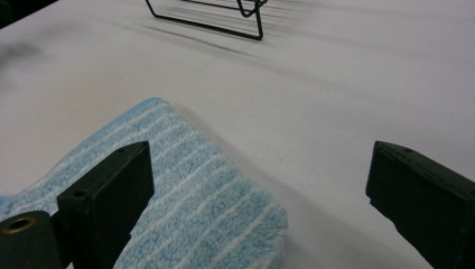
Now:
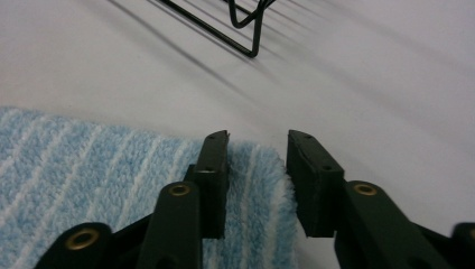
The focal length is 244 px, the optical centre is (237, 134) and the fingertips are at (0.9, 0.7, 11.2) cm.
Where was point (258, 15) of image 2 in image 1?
[255, 9]
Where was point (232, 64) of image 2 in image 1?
[248, 45]
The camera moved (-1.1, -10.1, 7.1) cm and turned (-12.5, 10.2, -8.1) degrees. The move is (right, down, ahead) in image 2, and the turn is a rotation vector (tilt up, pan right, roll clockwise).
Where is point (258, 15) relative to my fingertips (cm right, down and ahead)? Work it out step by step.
Same point in image 1: (255, 9)
Lens distortion: small
With the camera's turn undone = (255, 9) rotated by (12.5, -10.2, 8.1) degrees = (235, -66)
Disparity in y = -66 - 15 = -81 px
Pixels from centre = -66 - 134 = -200 px
Depth = (focal length * move down - pixels from centre * move ahead) / disparity = (244 * (-10.1) - (-200) * 7.1) / (-81) = (-2464.4 - (-1420)) / (-81) = -1044.4 / (-81) = 12.9 cm
Right of the camera = (x - centre x) * depth / focal length = (258 - 237) * 12.9 / 244 = 1.1 cm
Down from the camera = (y - centre y) * depth / focal length = (15 - 134) * 12.9 / 244 = -6.3 cm
Offset = (right, down, depth) - fingertips = (1.1, -6.3, 12.9) - (0.9, 0.7, 11.2) = (0.2, -7.0, 1.7) cm
Would closing now pinch that exact spot? no
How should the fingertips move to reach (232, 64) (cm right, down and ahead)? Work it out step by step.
Same point in image 1: (248, 45)
Lens distortion: small
With the camera's turn undone = (248, 45) rotated by (12.5, -10.2, 8.1) degrees = (221, -22)
Disparity in y = -22 - 64 = -86 px
Pixels from centre = -22 - 134 = -156 px
Depth = (focal length * move down - pixels from centre * move ahead) / disparity = (244 * (-10.1) - (-156) * 7.1) / (-86) = (-2464.4 - (-1107.6)) / (-86) = -1356.8 / (-86) = 15.8 cm
Right of the camera = (x - centre x) * depth / focal length = (232 - 237) * 15.8 / 244 = -0.3 cm
Down from the camera = (y - centre y) * depth / focal length = (64 - 134) * 15.8 / 244 = -4.5 cm
Offset = (right, down, depth) - fingertips = (-0.3, -4.5, 15.8) - (0.9, 0.7, 11.2) = (-1.2, -5.2, 4.6) cm
Would closing now pinch that exact spot? no
